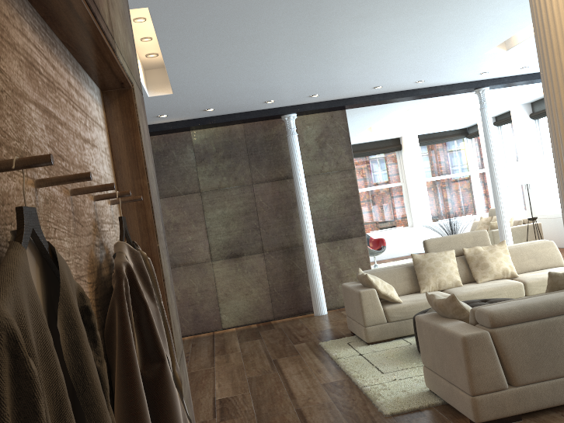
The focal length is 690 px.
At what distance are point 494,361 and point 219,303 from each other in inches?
245

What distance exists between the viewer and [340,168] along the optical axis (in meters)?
10.2

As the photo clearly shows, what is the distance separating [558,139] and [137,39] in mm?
4843

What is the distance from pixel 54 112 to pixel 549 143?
1363 centimetres

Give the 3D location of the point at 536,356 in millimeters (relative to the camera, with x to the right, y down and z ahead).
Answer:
(1562, 893, 4154)

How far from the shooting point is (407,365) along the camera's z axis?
235 inches

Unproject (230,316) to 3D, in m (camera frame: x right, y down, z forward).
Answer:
(-0.74, 1.51, 9.96)

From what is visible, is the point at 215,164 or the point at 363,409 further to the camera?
the point at 215,164

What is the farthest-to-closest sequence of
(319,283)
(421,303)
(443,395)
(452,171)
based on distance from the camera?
(452,171), (319,283), (421,303), (443,395)

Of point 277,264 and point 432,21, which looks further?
point 277,264

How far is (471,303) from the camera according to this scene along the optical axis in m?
6.57

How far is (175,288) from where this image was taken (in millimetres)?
9897

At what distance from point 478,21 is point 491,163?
4.11 meters

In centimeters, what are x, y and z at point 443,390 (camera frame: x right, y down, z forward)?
(110, 122, 462)

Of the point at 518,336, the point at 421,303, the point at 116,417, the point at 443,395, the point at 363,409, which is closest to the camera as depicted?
the point at 116,417

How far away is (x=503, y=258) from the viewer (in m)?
7.65

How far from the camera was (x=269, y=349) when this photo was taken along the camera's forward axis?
7.87 m

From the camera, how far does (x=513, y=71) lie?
31.5ft

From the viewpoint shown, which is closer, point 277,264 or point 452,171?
point 277,264

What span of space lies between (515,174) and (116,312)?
1141cm

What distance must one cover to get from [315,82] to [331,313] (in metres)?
3.38

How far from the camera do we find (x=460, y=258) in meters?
7.83

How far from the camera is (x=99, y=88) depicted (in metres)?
2.29
